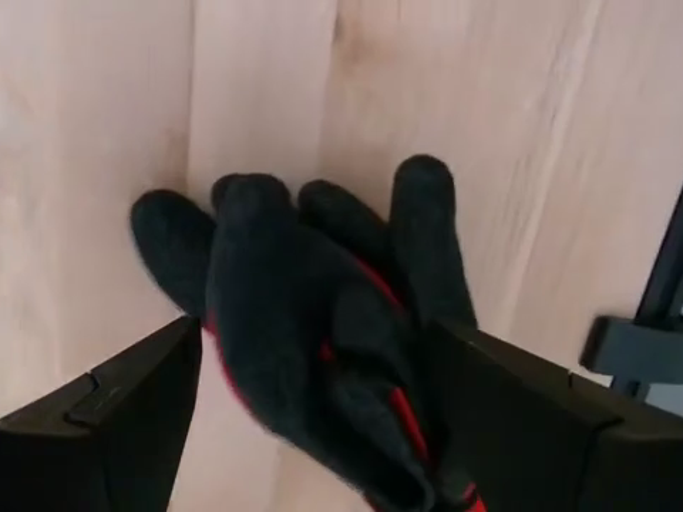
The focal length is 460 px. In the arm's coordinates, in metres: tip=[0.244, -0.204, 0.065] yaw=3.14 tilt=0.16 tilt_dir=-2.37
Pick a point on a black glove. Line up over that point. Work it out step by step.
Black glove: at (308, 305)
Spot straight below the gripper: (301, 307)
Offset right in the image: about 0.002 m
Offset up in the image: about 0.000 m
Image right, in the arm's axes = (cos(yaw), sin(yaw)) = (cos(3.14), sin(3.14)) = (-1.000, 0.002)
Image up, in the arm's axes = (-sin(yaw), cos(yaw)) = (-0.002, -1.000)
Move = offset right * image right + offset up * image up = 0.002 * (-1.000, 0.002) + 0.000 * (-0.002, -1.000) = (-0.002, 0.000) m
New position = tip + move = (0.244, -0.204) + (-0.002, 0.000) = (0.242, -0.204) m
Length of the move = sqrt((-0.002)^2 + 0.000^2) = 0.002 m
Lined up before the move (within 0.02 m)? 0.002 < 0.02, so yes
